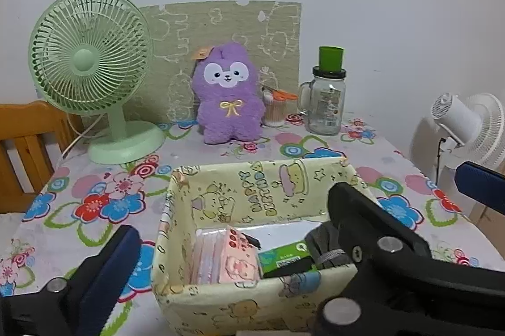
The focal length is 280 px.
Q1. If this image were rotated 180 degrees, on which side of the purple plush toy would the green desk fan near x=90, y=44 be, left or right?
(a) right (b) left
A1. (a)

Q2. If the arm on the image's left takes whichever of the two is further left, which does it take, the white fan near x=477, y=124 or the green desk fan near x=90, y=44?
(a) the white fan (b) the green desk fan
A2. (b)

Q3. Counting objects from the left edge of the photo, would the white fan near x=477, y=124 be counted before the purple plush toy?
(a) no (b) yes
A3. (a)

